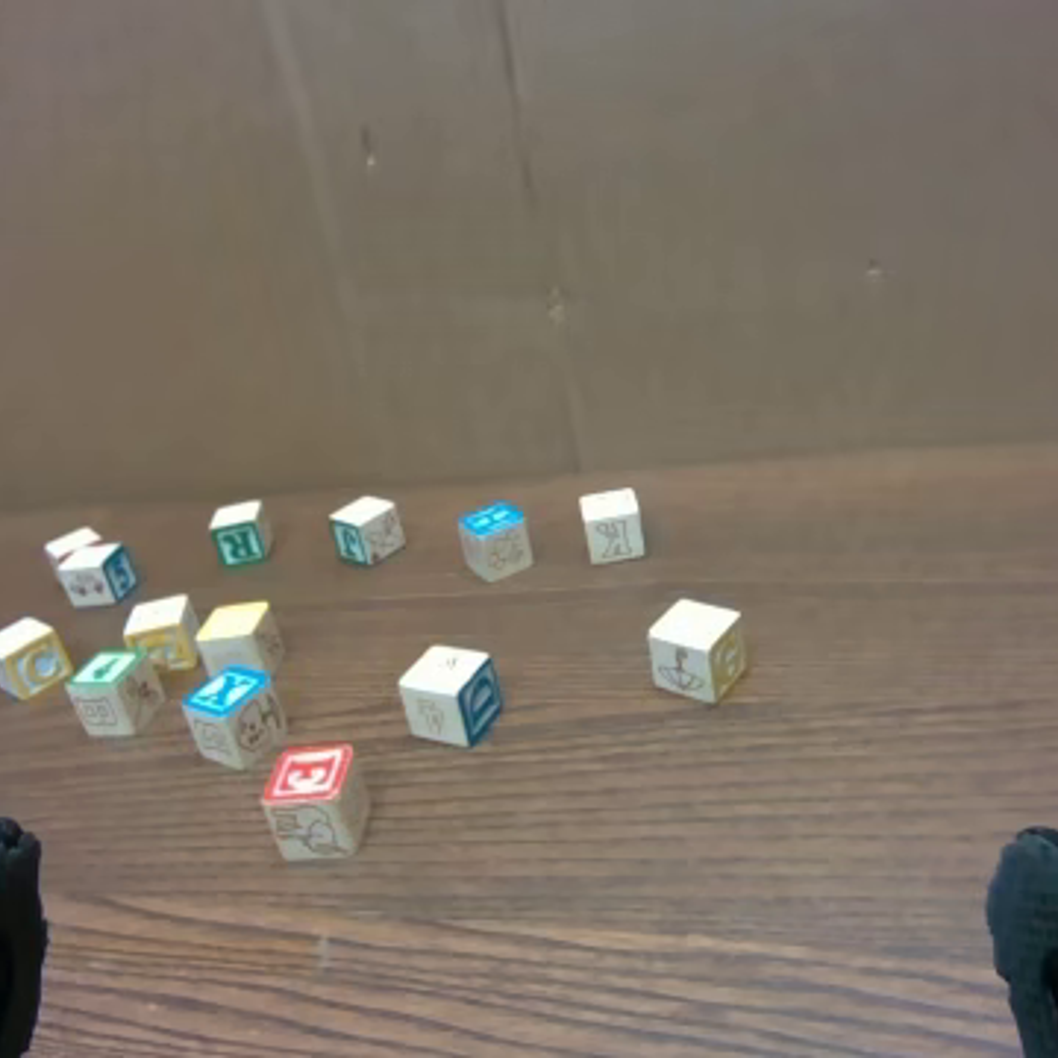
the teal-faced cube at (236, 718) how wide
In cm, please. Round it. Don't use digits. four centimetres
